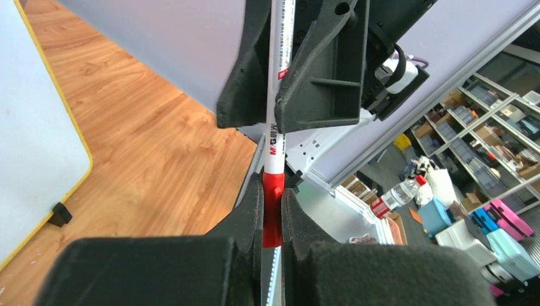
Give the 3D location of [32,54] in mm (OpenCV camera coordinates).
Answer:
(-279, -116, 326)

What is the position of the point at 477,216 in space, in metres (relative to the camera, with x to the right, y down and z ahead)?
(2.836, 0.864, 3.651)

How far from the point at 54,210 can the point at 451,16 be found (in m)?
0.861

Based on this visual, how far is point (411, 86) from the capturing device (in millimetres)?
452

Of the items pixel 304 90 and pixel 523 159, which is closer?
pixel 304 90

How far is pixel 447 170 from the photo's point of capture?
4.620m

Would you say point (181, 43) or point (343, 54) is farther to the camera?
point (181, 43)

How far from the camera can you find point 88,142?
491mm

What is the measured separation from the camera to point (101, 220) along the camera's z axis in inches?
16.36

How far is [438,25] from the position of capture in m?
0.653

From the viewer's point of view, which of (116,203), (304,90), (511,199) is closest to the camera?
(304,90)

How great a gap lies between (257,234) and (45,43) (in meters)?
0.739

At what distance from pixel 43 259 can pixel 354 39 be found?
16.86 inches

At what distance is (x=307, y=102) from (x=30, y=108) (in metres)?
0.355

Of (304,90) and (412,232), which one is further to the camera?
(412,232)

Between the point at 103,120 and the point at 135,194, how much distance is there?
178mm

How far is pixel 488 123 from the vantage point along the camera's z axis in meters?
4.521

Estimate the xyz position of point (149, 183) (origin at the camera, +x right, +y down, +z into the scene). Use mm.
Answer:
(-224, 56, 513)

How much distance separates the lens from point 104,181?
46.0 cm

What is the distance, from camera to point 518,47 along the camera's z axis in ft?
16.374

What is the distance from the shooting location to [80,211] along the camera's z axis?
1.331ft

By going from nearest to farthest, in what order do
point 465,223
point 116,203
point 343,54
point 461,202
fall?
point 343,54
point 116,203
point 465,223
point 461,202

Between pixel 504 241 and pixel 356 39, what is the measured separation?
13.813ft
